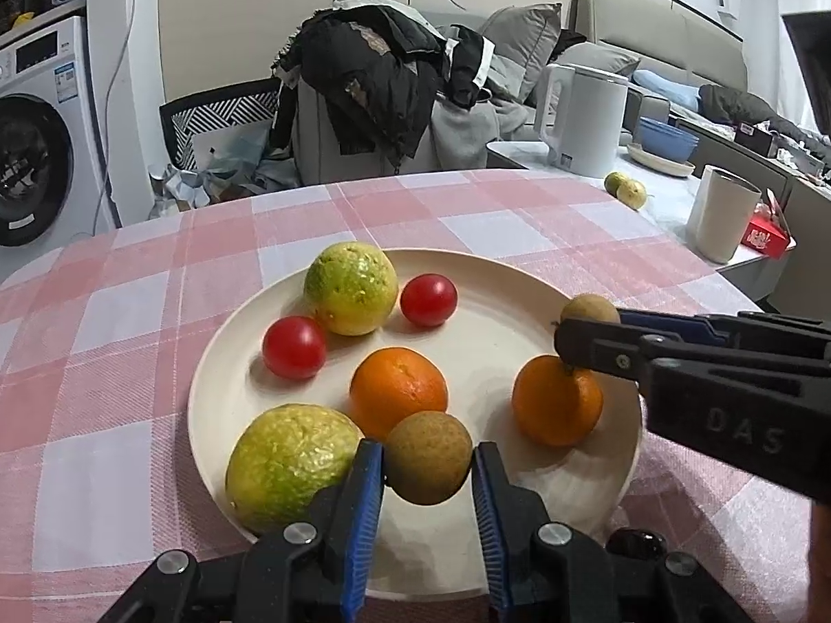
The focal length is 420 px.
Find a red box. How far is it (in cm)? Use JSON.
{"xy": [765, 236], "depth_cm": 67.8}
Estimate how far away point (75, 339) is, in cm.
24.6
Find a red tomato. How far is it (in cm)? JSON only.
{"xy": [429, 298], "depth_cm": 25.6}
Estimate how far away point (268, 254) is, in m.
0.34
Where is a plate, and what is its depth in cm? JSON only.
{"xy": [662, 164], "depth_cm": 99.3}
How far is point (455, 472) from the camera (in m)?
0.12
